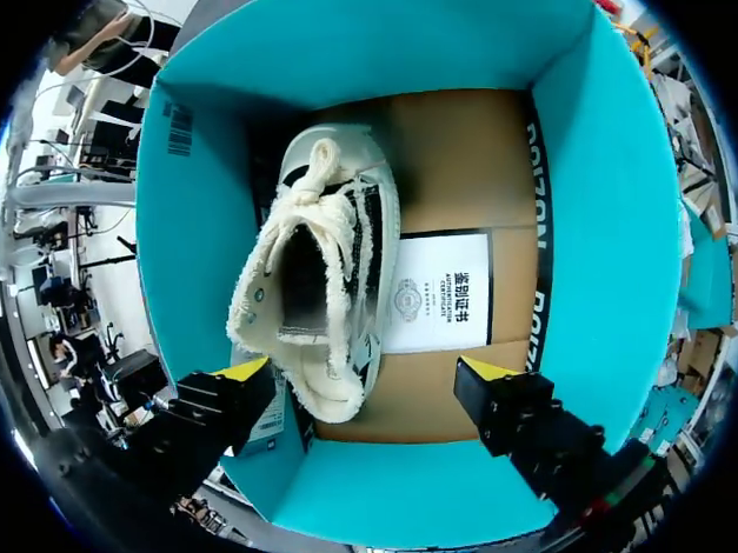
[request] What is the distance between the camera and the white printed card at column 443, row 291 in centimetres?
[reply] 21.9
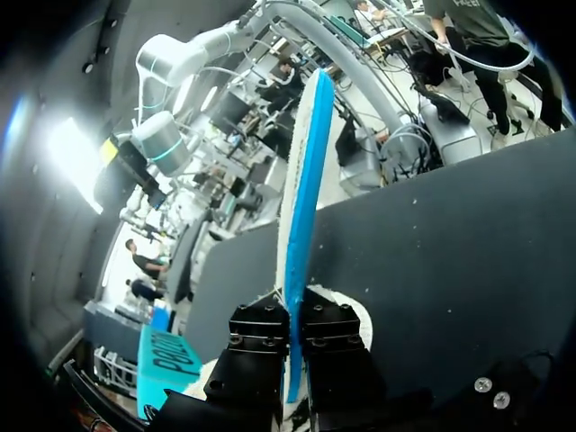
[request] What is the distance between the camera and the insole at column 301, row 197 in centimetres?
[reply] 7.9
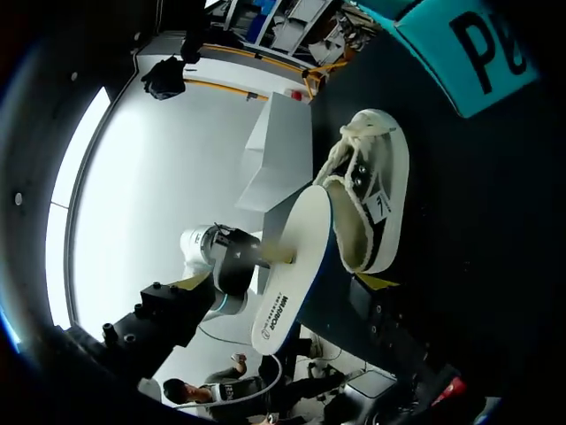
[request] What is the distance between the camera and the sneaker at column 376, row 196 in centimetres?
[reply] 20.7
